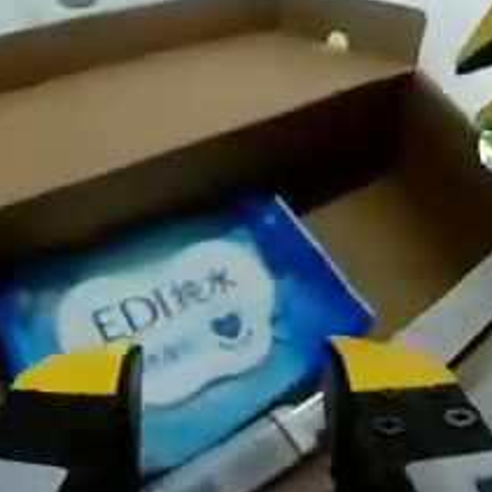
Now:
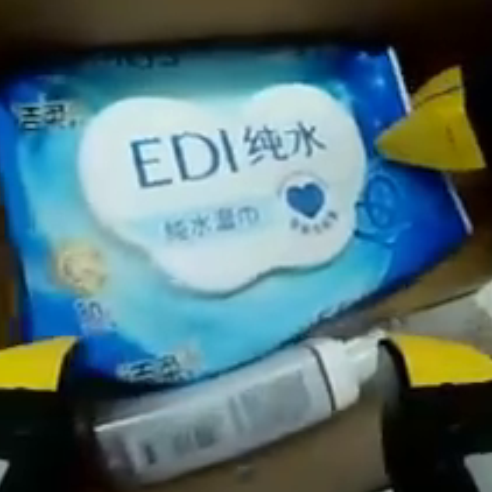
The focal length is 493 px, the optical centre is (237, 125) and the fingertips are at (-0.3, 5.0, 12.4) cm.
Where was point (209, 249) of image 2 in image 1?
[162, 374]
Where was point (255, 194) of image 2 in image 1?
[188, 330]
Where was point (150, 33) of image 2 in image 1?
[90, 229]
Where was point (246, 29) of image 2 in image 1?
[161, 205]
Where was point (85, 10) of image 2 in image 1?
[43, 226]
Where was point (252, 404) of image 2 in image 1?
[238, 463]
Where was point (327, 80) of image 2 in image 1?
[231, 230]
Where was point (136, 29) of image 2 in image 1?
[80, 229]
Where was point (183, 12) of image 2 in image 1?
[115, 207]
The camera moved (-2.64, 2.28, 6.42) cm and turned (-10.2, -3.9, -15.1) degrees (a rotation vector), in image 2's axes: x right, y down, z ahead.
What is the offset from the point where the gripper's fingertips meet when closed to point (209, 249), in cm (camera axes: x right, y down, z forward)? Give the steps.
In image 1: (162, 374)
Lens distortion: too large to triangulate
Depth ≈ 15.5 cm
Right of the camera = (x - centre x) * depth / focal length = (209 - 237) * 15.5 / 493 = -0.9 cm
Down from the camera = (y - centre y) * depth / focal length = (249 - 125) * 15.5 / 493 = 3.9 cm
From the fingertips = (right, down, depth) - fingertips = (-0.9, 3.9, 15.5) - (-0.3, 5.0, 12.4) = (-0.6, -1.1, 3.1) cm
If I closed now, would that point be between the fingertips? no
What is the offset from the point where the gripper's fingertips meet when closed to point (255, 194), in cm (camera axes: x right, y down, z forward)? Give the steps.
In image 1: (188, 330)
Lens distortion: too large to triangulate
Depth ≈ 16.8 cm
Right of the camera = (x - centre x) * depth / focal length = (255 - 237) * 16.8 / 493 = 0.6 cm
Down from the camera = (y - centre y) * depth / focal length = (194 - 125) * 16.8 / 493 = 2.4 cm
From the fingertips = (right, down, depth) - fingertips = (0.6, 2.4, 16.8) - (-0.3, 5.0, 12.4) = (0.9, -2.6, 4.4) cm
If I closed now, would that point be between the fingertips? no
